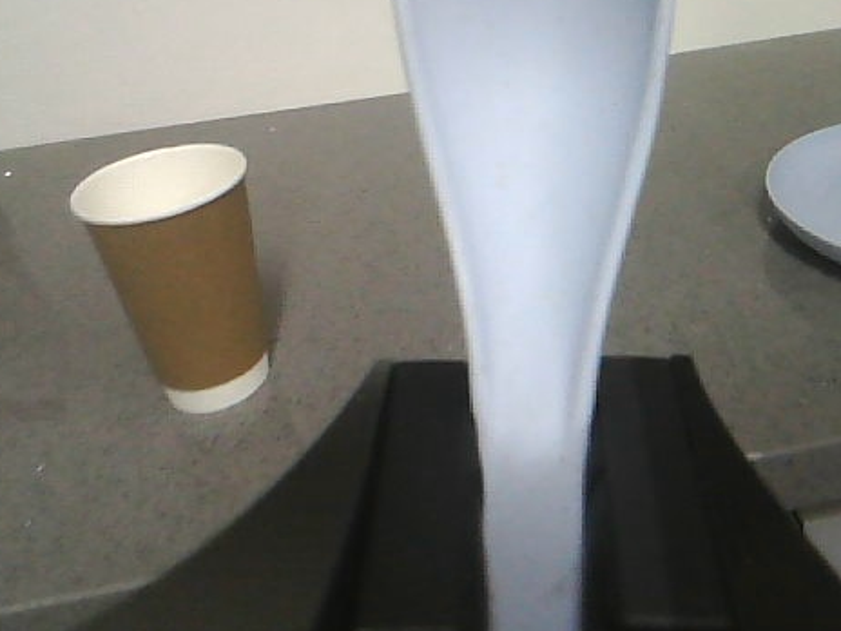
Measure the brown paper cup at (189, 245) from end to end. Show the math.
Actual span ~ 14.6 cm
Endpoints: (143, 153), (260, 384)
Span in pixels = sqrt((260 - 143)**2 + (384 - 153)**2) = 259 px
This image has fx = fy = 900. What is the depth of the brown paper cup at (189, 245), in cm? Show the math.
Distance from the camera = focal length * actual span / span in pixels = 900 * 14.6 / 259 = 50.7 cm
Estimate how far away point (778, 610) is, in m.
0.07
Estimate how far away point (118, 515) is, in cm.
44.2
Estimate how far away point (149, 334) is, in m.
0.49
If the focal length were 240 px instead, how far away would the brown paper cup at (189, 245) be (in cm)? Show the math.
Distance from the camera = focal length * actual span / span in pixels = 240 * 14.6 / 259 = 13.5 cm
